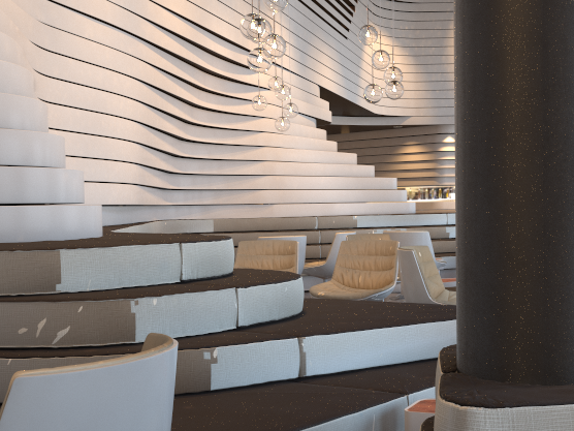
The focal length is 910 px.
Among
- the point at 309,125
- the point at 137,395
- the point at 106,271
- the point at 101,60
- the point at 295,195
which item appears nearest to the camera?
the point at 137,395

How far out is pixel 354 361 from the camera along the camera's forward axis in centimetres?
367

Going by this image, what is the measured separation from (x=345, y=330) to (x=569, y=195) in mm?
2072

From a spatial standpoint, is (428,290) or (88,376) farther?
(428,290)

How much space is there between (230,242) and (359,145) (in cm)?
1694

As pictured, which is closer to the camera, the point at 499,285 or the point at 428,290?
the point at 499,285

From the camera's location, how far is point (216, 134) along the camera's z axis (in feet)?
35.6

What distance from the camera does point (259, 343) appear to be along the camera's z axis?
3.44m

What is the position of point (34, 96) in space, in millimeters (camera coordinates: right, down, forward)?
(-1394, -655, 5133)

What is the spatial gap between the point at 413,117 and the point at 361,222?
7.43m

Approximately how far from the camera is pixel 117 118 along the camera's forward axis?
749 centimetres

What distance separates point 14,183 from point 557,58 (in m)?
3.10

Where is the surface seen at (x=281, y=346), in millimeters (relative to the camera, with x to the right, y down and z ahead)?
(-21, 504, 3484)

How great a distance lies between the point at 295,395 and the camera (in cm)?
326

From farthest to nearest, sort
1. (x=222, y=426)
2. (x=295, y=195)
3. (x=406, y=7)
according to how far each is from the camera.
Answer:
(x=406, y=7) → (x=295, y=195) → (x=222, y=426)

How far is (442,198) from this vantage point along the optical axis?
2025 cm

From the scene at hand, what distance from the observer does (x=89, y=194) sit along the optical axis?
7.00 m

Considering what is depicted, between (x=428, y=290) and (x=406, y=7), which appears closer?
(x=428, y=290)

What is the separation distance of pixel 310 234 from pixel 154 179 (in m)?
3.05

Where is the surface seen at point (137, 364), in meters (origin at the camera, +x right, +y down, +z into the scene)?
(-0.30, 0.30, 1.84)

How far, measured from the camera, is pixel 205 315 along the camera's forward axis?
11.7 ft

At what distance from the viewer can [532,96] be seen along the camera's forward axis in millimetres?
1699

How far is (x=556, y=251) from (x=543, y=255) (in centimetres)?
3
